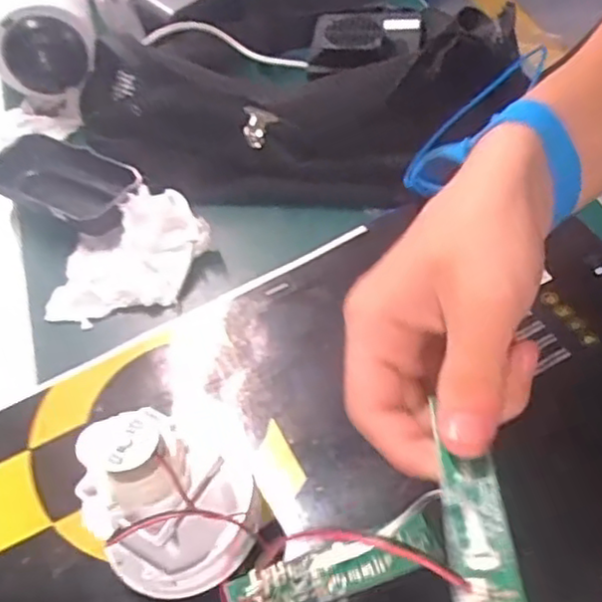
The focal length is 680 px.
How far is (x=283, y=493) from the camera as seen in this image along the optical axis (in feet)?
1.044

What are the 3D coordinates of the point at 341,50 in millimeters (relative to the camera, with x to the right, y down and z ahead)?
(28, -168, 464)

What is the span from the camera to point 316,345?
1.197ft

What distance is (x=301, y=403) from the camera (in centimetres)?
34.7

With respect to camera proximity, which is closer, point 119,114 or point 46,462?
point 46,462

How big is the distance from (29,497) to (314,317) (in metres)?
0.168

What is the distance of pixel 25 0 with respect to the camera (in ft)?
1.757

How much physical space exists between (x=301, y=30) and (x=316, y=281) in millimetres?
234

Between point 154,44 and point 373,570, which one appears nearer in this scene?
point 373,570

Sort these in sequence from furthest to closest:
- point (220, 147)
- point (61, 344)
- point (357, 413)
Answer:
point (220, 147), point (61, 344), point (357, 413)

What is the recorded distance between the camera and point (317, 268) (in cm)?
40.0

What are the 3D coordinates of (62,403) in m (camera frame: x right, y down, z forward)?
(-0.124, 0.054, 0.360)

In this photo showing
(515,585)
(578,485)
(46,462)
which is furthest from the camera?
(46,462)

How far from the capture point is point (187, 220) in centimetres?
41.4

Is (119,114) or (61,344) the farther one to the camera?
(119,114)

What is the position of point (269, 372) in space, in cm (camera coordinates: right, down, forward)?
(-1.7, 3.8, 36.0)

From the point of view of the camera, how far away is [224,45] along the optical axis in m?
0.491

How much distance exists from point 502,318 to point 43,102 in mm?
413

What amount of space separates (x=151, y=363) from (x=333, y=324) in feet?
0.331

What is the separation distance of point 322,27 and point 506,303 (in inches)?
12.77

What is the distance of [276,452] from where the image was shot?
0.330m

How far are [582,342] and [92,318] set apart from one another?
0.270m

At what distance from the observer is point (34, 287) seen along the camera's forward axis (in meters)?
0.410
